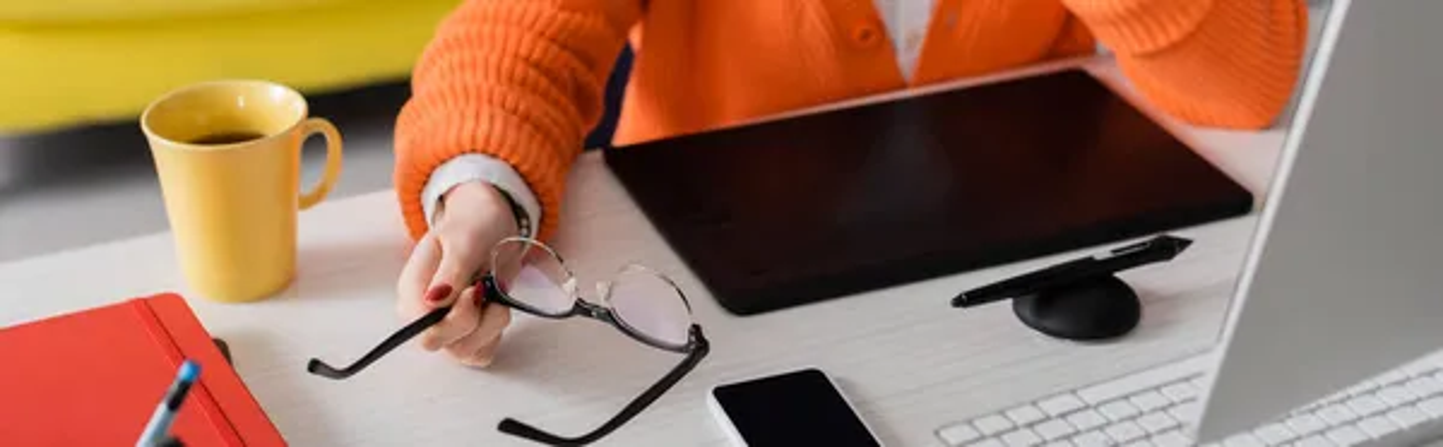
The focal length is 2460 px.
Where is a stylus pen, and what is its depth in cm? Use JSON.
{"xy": [1076, 270], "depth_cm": 137.9}
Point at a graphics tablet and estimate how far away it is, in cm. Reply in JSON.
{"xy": [919, 191], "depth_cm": 148.9}
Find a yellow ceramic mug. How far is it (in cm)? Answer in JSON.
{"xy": [236, 181], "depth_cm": 134.6}
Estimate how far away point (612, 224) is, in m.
1.481
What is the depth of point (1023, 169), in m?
1.525
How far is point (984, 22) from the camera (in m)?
1.737
